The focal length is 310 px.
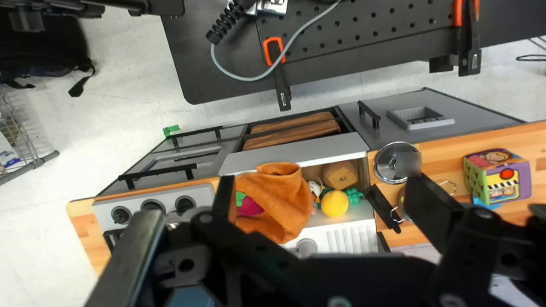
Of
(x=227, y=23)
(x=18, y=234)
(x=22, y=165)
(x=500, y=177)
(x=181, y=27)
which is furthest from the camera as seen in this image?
(x=18, y=234)

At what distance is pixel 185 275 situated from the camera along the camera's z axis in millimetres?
97

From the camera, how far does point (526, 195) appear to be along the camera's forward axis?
0.56m

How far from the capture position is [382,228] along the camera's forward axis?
683 millimetres

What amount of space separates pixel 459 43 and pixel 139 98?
3.923 feet

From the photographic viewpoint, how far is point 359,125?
846 mm

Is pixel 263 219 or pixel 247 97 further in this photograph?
pixel 247 97

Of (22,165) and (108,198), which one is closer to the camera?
(108,198)

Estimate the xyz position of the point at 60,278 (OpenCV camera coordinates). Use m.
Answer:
(-1.132, 0.662, 1.668)

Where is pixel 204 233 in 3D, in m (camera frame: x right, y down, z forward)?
(-0.022, 0.026, 0.100)

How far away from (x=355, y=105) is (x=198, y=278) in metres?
1.04

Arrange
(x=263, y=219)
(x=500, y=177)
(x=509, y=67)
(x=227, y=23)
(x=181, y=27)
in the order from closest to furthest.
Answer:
(x=227, y=23) < (x=181, y=27) < (x=500, y=177) < (x=263, y=219) < (x=509, y=67)

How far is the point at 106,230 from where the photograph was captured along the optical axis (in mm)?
770

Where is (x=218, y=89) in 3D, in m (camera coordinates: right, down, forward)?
(-0.089, -0.105, 0.507)

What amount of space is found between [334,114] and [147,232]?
108.5 centimetres

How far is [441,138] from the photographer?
2.063ft

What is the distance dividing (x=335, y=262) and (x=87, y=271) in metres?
1.93

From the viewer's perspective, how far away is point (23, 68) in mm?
1087

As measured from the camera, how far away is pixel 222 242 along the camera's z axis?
94mm

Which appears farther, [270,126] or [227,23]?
[270,126]

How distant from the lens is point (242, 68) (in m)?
0.49

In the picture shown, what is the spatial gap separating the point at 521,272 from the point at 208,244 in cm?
10.3

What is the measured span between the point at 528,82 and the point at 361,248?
36.88 inches
